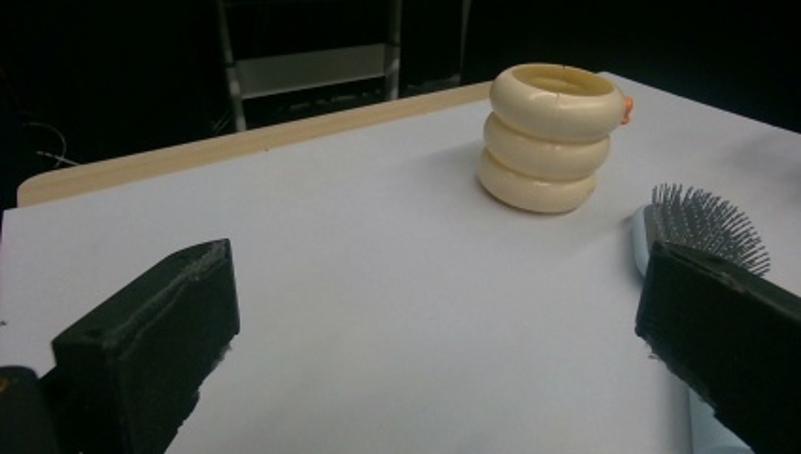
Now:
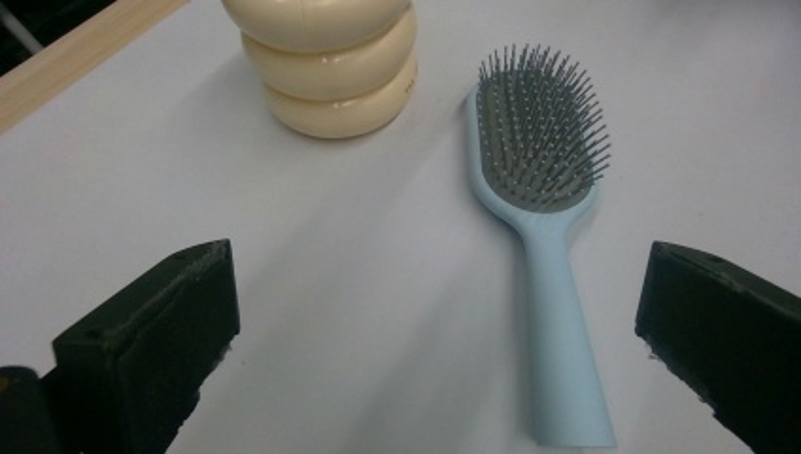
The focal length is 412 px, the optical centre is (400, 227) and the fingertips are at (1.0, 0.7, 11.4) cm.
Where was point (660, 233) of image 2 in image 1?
out of view
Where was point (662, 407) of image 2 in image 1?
out of view
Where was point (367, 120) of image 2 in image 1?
[554, 201]
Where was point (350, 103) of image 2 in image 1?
[547, 184]
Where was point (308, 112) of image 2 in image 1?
[514, 182]
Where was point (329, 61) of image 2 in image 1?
[552, 148]
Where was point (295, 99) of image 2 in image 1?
[510, 170]
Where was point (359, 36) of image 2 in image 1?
[581, 136]
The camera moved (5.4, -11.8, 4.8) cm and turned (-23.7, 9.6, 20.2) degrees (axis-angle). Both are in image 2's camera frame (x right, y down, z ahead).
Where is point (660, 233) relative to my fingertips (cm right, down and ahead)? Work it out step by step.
Same point in image 1: out of view, so can't triangulate
Depth ~ 22.9 cm
Right of the camera ~ 14.6 cm
Down from the camera ~ 0.4 cm
Offset = (right, down, depth) - fingertips = (14.6, 0.4, 22.9) - (1.0, 0.7, 11.4) = (13.6, -0.3, 11.5) cm
Would the fingertips close on that exact spot? no
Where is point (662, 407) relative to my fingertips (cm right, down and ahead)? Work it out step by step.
Same point in image 1: out of view, so can't triangulate
Depth ~ 18.6 cm
Right of the camera ~ 12.0 cm
Down from the camera ~ 8.2 cm
Offset = (right, down, depth) - fingertips = (12.0, 8.2, 18.6) - (1.0, 0.7, 11.4) = (11.0, 7.5, 7.2) cm
Would the fingertips close on that exact spot? no
